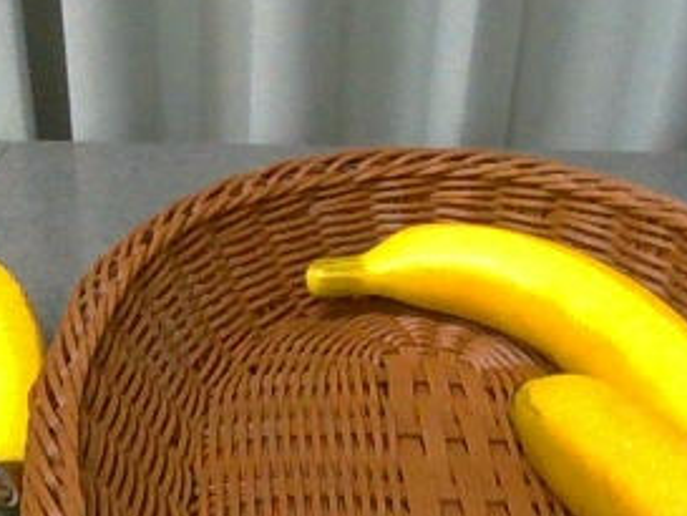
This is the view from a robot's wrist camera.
Prompt: what is the distance from camera to point column 351, row 56 minus the distance to point column 497, row 429
Response: 30.0 cm.

Prompt: Next: point column 167, row 401 or point column 421, row 305, which is closer to the camera?
Response: Point column 167, row 401.

Prompt: What's the z-distance of point column 262, row 303 from the camera?
Response: 40.7 cm.

